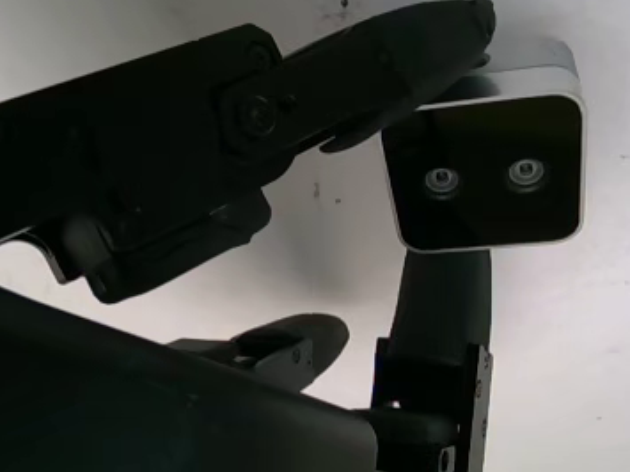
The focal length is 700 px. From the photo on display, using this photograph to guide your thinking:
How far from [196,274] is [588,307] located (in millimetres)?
145

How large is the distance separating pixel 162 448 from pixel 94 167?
0.034 meters

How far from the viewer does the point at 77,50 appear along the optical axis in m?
0.180

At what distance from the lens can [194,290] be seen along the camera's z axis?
26.1cm

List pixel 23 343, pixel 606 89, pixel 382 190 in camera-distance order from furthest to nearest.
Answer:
pixel 382 190 > pixel 606 89 > pixel 23 343

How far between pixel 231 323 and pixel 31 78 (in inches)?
4.96

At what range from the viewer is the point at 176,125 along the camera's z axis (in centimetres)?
8.7

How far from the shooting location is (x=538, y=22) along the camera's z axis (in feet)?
0.543

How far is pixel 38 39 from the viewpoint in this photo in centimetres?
17.8

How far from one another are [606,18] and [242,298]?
0.158m

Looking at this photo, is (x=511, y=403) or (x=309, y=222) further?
(x=511, y=403)

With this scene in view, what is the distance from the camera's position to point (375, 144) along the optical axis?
0.650 feet

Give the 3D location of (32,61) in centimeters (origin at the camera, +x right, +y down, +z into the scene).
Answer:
(-7.4, -4.6, 18.3)

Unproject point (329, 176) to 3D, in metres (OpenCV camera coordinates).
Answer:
(0.004, -0.018, 0.210)

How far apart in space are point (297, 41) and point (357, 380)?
172mm

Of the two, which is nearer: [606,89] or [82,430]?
[82,430]

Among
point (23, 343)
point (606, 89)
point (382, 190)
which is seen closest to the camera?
point (23, 343)

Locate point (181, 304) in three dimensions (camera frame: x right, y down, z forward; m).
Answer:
(-0.051, 0.026, 0.270)

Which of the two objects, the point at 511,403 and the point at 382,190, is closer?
the point at 382,190

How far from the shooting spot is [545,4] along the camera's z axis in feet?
0.530

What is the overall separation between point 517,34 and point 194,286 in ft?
0.482

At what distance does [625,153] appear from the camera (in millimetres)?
196

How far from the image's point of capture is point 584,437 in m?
0.342
